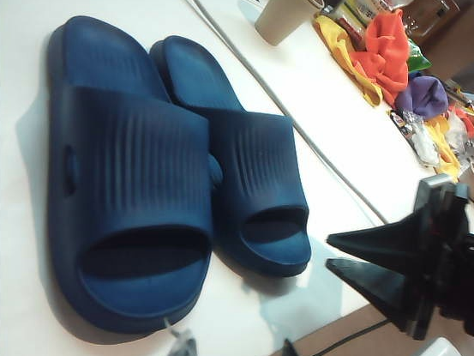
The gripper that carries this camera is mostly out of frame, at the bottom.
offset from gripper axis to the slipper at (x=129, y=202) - Left: 8 centimetres, then down: 4 centimetres
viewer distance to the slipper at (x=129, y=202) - 24 centimetres
